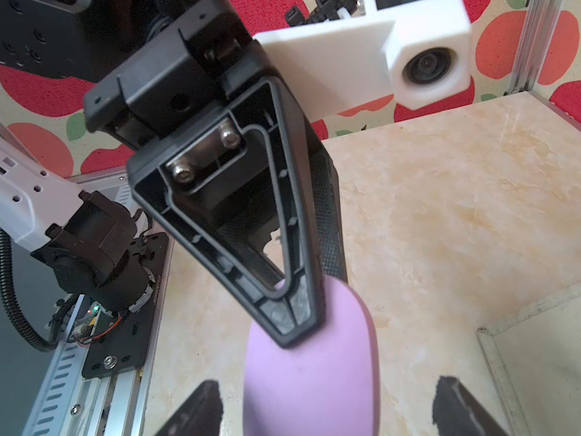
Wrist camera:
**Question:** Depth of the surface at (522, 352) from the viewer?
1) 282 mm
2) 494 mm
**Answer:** 1

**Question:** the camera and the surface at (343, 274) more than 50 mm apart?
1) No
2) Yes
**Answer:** 2

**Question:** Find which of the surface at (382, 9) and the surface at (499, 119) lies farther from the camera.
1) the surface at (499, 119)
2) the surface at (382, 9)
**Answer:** 1

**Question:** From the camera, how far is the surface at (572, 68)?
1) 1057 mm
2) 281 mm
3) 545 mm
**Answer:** 3

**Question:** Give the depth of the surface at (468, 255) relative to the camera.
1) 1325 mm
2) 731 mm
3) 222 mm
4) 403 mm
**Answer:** 4

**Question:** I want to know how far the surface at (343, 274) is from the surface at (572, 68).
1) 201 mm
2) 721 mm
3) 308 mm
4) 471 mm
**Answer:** 2

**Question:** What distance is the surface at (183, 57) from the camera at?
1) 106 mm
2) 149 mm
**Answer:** 1

